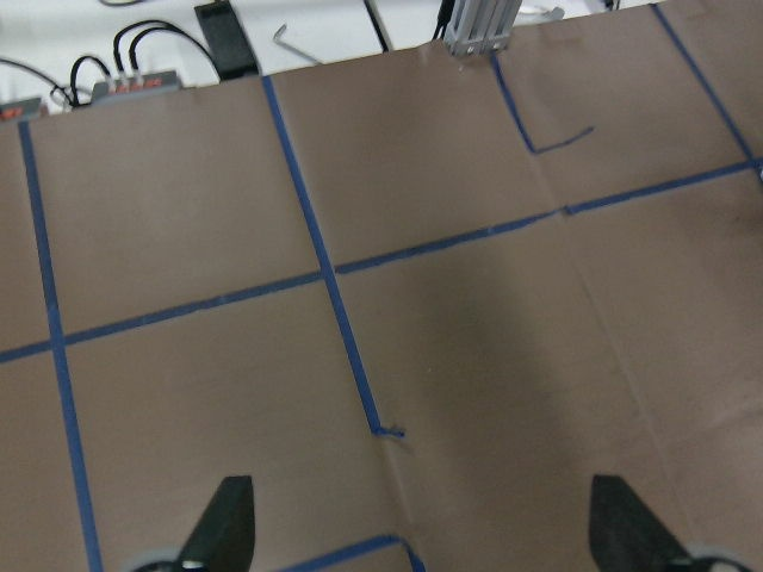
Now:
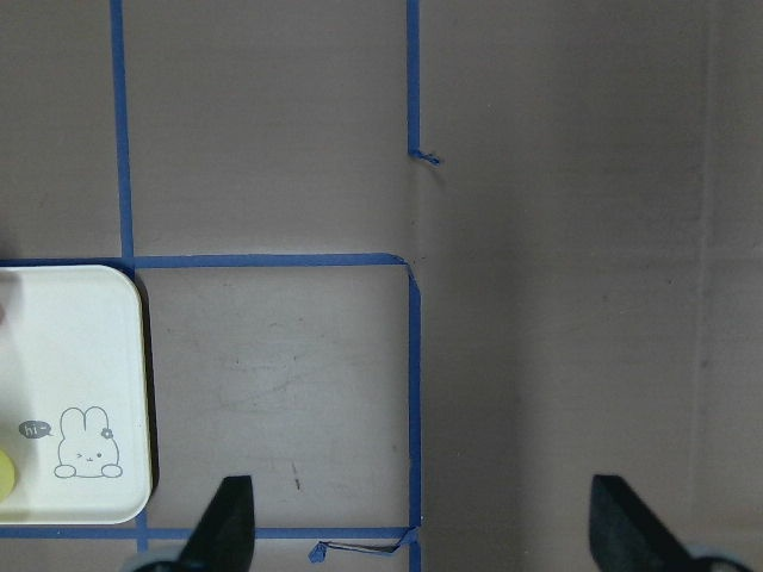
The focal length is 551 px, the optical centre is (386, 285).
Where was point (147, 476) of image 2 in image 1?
out of view
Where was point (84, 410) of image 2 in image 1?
out of view
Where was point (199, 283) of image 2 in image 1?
hidden
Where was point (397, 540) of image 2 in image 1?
out of view
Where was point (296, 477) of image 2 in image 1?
out of view
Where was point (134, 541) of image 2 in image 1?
out of view
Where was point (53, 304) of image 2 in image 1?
out of view
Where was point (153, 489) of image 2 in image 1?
out of view
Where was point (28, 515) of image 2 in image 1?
out of view
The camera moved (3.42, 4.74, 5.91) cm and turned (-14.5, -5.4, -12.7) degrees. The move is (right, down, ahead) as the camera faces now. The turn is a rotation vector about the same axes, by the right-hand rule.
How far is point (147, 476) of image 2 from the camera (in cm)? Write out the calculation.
Match in image 1: out of view, so can't triangulate
Estimated depth ≈ 47.7 cm
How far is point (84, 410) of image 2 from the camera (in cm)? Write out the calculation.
Match in image 1: out of view, so can't triangulate
Estimated depth ≈ 47.4 cm
